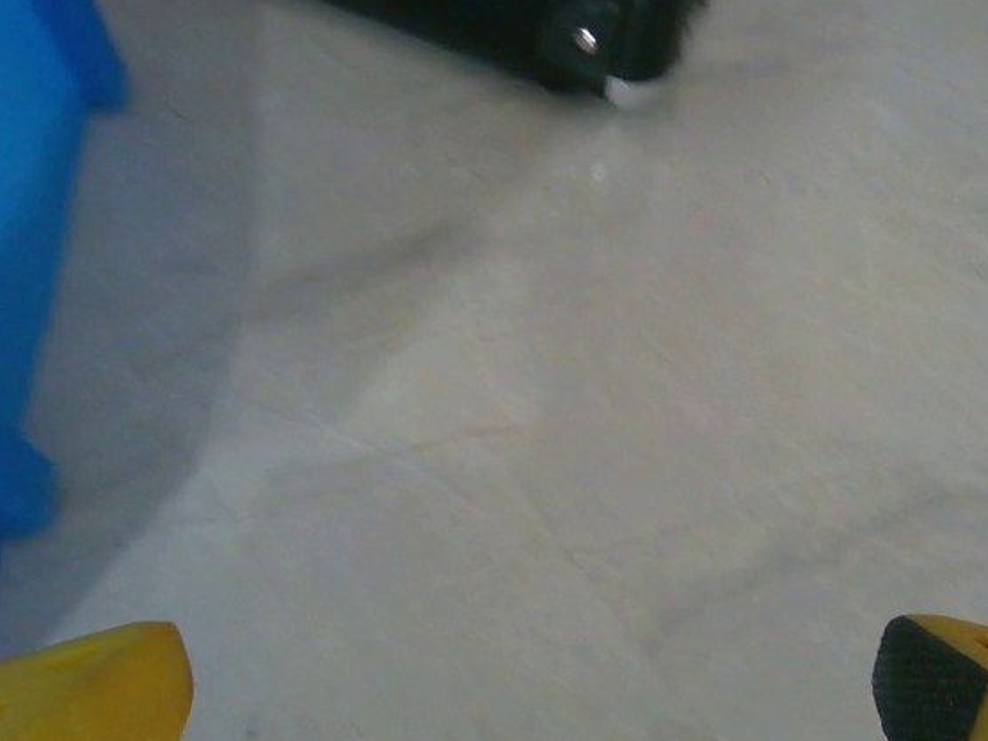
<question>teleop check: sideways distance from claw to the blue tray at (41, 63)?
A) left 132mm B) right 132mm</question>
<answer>A</answer>
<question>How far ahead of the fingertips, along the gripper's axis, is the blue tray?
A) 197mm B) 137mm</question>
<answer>B</answer>
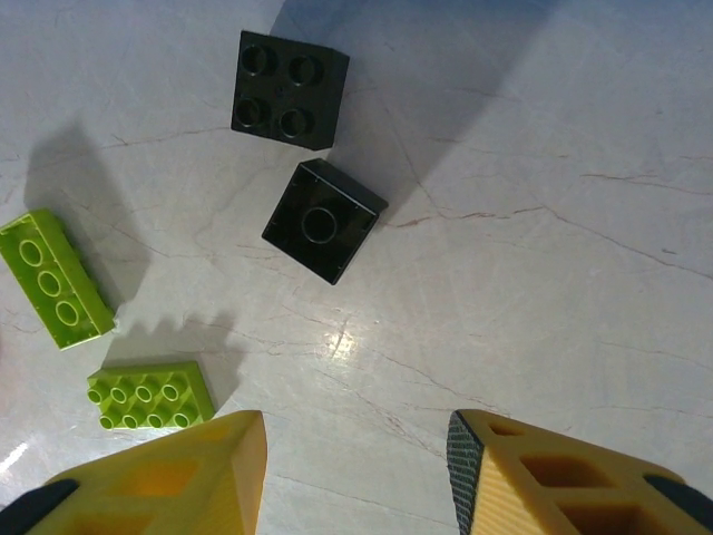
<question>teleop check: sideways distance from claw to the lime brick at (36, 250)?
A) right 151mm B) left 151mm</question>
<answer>B</answer>
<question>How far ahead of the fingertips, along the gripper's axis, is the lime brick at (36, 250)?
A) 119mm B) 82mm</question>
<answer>A</answer>
